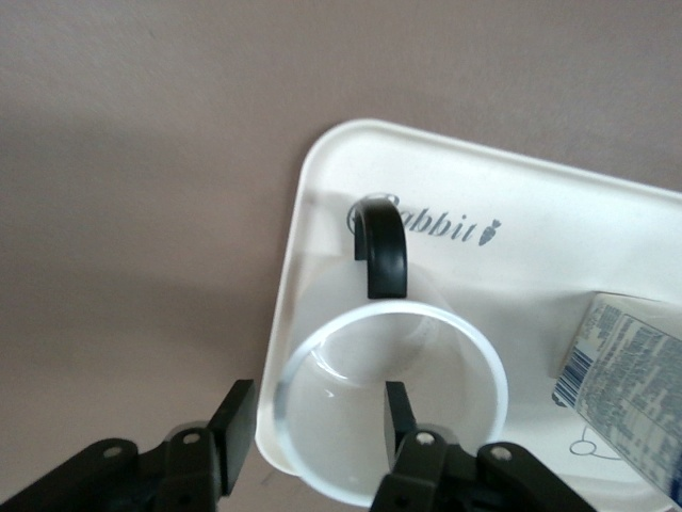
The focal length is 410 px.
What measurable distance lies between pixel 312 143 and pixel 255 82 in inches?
1.62

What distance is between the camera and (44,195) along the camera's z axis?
217 mm

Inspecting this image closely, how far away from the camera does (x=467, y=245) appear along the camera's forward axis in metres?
0.234

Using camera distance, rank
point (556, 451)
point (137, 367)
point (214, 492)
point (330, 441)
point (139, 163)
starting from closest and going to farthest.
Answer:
point (214, 492) → point (330, 441) → point (139, 163) → point (137, 367) → point (556, 451)

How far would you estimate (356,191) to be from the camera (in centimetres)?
22.1

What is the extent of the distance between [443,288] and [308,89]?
13.2 cm

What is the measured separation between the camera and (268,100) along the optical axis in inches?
8.31

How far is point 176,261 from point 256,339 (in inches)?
2.54

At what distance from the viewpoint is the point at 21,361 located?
0.792 ft

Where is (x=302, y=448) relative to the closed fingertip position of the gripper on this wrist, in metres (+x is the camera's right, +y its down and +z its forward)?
(-0.007, 0.016, 0.007)

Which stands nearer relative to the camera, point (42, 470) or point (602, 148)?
point (602, 148)

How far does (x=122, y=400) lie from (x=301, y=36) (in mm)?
234

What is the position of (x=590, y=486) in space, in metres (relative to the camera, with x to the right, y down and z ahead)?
(0.175, 0.160, 0.290)

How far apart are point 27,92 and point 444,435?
10.31 inches

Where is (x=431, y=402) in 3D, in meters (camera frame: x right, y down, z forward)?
(0.045, 0.074, 0.215)

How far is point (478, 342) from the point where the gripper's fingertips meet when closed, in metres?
0.071

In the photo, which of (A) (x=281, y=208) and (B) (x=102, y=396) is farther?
(B) (x=102, y=396)

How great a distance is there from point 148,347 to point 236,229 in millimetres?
90

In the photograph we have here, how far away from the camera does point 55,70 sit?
7.91 inches

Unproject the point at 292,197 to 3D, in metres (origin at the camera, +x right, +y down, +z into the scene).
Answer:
(-0.028, -0.034, 0.225)

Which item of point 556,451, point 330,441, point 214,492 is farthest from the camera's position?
point 556,451

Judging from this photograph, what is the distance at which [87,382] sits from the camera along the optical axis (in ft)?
0.814

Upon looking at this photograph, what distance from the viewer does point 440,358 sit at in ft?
0.741

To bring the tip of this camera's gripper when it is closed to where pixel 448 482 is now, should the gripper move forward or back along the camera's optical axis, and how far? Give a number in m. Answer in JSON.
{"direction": "back", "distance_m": 0.059}

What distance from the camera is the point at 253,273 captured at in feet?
0.774

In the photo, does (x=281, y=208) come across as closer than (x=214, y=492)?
No

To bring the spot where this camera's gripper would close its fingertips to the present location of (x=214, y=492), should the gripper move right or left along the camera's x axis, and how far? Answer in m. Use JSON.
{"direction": "left", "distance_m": 0.018}
